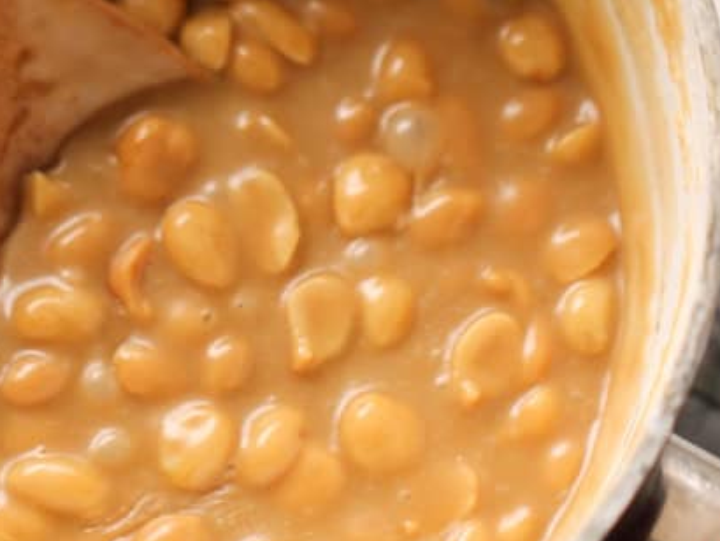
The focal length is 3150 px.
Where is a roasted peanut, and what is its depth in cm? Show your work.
Pixel: (266, 218)
Opposite edges: (250, 167), (280, 274)
Apparent size = sqrt((280 - 250)**2 + (274 - 167)**2) = 111 px
True size ~ 1.4 cm
Distance from the camera = focal length * true size / apparent size = 3150 * 1.4 / 111 = 39.7 cm
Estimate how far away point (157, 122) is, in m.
0.401
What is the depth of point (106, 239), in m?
0.398
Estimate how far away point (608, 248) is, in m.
0.398
